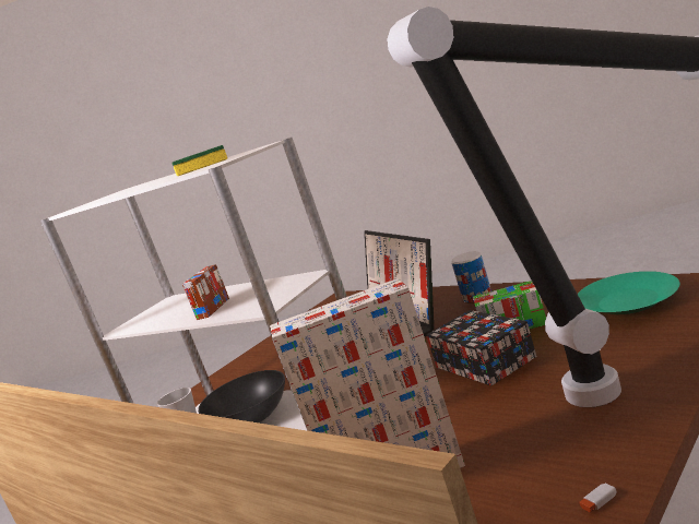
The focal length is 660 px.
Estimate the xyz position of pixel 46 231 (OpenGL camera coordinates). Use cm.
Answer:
(-58.1, 5.8, -126.5)

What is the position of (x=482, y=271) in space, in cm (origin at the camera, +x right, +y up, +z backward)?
(31.6, -2.2, -157.3)

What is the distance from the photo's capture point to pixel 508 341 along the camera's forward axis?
3.909 ft

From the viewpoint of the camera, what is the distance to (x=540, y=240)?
948 mm

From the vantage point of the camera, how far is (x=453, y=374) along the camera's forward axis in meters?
1.267

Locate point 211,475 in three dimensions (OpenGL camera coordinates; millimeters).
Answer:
(-147, -227, -700)

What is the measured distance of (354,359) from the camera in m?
0.914

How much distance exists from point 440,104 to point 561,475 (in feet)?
1.723

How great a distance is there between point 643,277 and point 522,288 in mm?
256

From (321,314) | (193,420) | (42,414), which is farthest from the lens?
(42,414)

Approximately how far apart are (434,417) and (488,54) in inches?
20.18

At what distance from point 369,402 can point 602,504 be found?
12.68 inches

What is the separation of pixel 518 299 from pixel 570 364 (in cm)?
32.1

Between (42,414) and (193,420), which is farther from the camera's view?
(42,414)

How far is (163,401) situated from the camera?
1413 millimetres

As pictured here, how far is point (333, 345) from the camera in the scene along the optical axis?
0.904 m

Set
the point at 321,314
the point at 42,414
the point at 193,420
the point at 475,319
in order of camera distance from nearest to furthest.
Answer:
the point at 193,420 < the point at 321,314 < the point at 42,414 < the point at 475,319

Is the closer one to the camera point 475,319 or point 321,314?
point 321,314

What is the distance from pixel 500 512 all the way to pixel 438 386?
184mm

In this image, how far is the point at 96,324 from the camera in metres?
1.318

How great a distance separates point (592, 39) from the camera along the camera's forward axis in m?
0.918

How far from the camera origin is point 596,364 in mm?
1010
